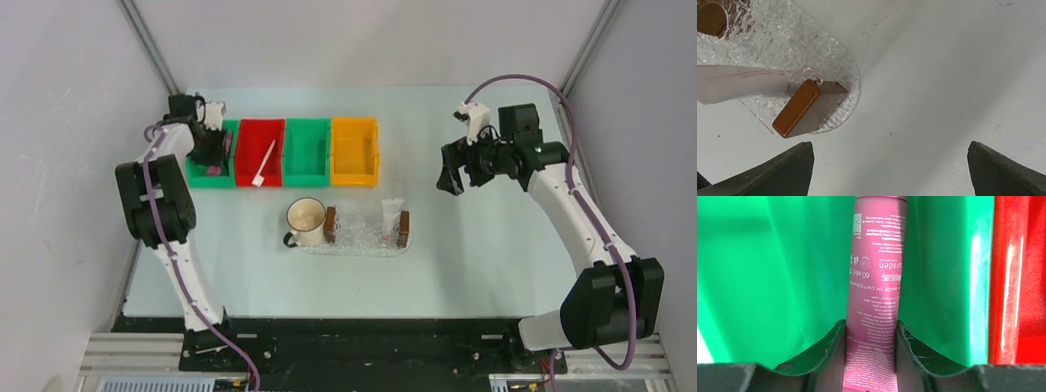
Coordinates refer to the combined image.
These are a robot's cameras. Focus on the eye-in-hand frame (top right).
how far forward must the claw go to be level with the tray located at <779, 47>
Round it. 20 cm
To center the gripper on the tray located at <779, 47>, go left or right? left
